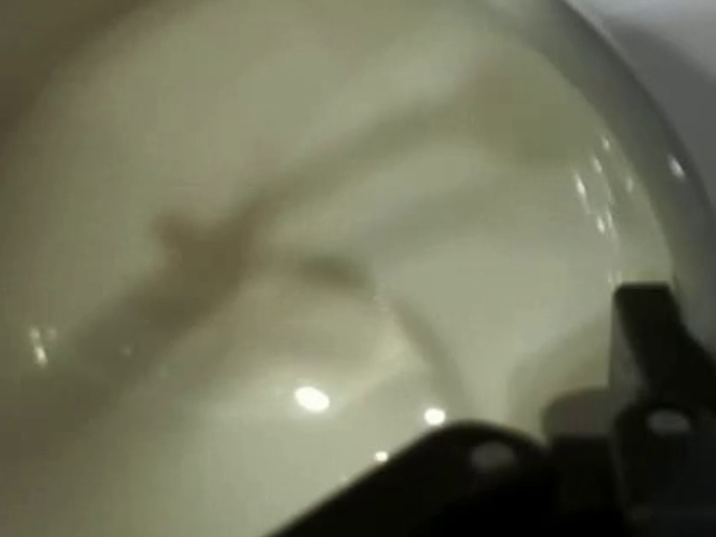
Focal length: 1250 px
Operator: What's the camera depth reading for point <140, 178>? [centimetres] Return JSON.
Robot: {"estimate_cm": 19.5}
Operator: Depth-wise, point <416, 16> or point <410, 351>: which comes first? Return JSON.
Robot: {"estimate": "point <416, 16>"}
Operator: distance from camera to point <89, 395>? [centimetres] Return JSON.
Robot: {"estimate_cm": 20.3}
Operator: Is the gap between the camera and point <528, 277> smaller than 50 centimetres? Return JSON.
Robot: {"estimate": true}
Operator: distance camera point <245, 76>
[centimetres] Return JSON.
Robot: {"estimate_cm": 18.6}
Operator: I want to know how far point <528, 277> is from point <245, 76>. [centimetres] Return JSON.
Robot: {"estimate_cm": 5.4}
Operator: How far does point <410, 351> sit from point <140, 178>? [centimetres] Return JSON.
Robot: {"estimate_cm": 5.1}
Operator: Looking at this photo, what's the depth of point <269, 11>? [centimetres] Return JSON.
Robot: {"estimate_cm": 18.0}
